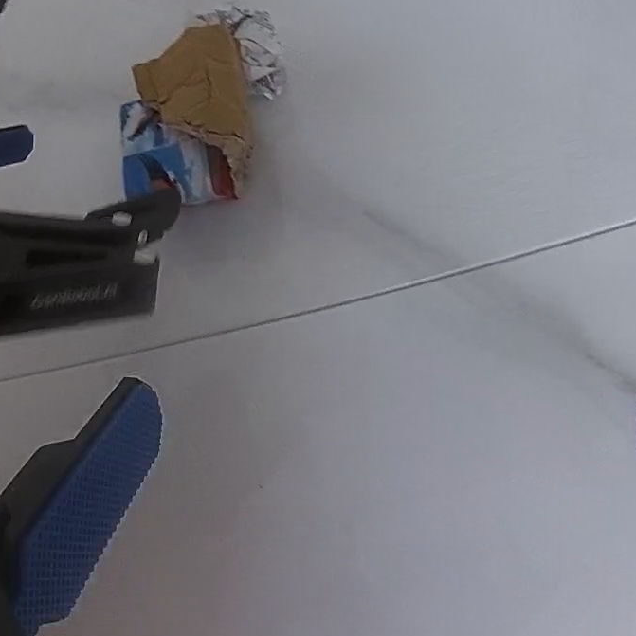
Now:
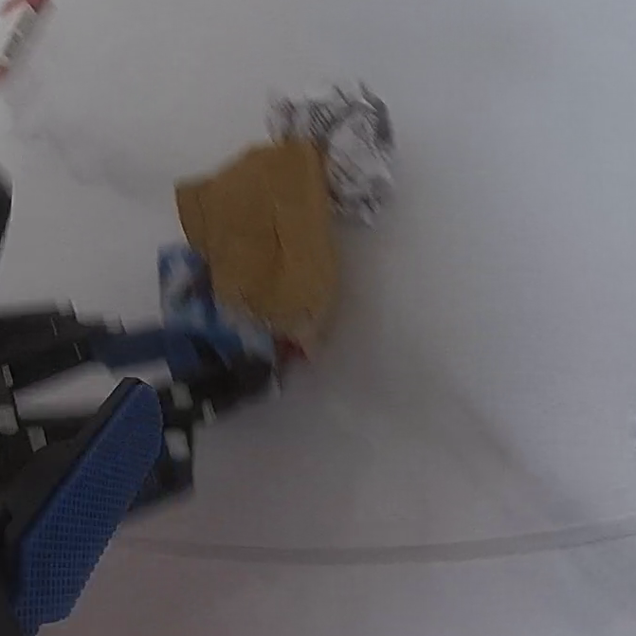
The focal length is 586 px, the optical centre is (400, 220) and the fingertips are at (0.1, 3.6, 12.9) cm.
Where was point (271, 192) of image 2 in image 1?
[204, 54]
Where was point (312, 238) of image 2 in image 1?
[235, 86]
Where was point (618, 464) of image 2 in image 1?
[494, 231]
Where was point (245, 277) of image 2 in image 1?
[186, 109]
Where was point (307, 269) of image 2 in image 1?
[234, 100]
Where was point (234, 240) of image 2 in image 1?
[177, 89]
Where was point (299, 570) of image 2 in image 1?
[244, 343]
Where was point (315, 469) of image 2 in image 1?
[247, 267]
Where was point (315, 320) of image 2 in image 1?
[240, 144]
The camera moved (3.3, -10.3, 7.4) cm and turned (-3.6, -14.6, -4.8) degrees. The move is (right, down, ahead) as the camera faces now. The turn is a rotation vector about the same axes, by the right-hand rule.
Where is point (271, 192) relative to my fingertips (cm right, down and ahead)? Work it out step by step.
Same point in image 1: (204, 54)
Lens distortion: too large to triangulate
Depth by eye ≈ 21.6 cm
Right of the camera = (x - centre x) * depth / focal length = (271 - 400) * 21.6 / 586 = -4.8 cm
Down from the camera = (y - centre y) * depth / focal length = (192 - 220) * 21.6 / 586 = -1.0 cm
From the fingertips = (right, down, depth) - fingertips = (-4.8, -1.0, 21.6) - (0.1, 3.6, 12.9) = (-4.9, -4.6, 8.7) cm
If I closed now, would that point be between the fingertips? no
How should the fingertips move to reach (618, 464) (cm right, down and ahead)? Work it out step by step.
Same point in image 1: (494, 231)
Lens distortion: too large to triangulate
Depth by eye ≈ 20.0 cm
Right of the camera ≈ 8.4 cm
Down from the camera ≈ 9.4 cm
From the fingertips = (right, down, depth) - fingertips = (8.4, 9.4, 20.0) - (0.1, 3.6, 12.9) = (8.3, 5.8, 7.1) cm
If I closed now, would that point be between the fingertips? no
